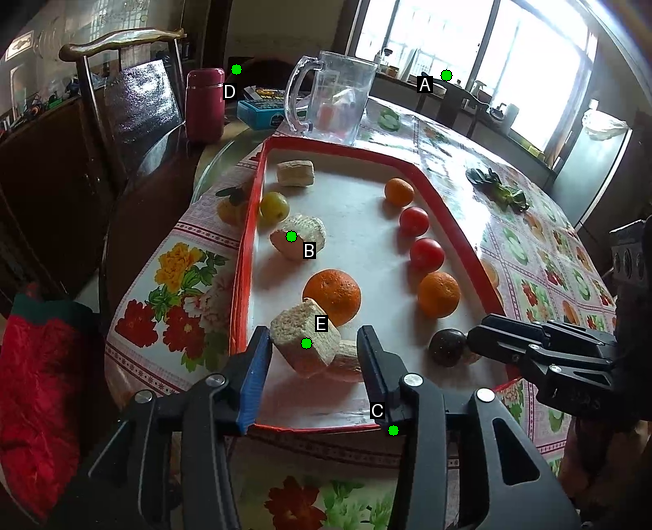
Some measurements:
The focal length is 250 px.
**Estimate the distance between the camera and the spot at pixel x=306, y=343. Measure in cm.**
10.7 centimetres.

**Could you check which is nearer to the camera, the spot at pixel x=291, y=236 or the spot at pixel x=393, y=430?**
The spot at pixel x=393, y=430.

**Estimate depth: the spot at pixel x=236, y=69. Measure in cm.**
132.2 centimetres.

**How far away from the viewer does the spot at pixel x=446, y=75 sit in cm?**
116.0 centimetres.

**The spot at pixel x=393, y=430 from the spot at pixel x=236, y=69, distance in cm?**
202.2 centimetres.

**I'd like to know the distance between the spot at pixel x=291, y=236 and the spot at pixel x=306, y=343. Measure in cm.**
8.8 centimetres.

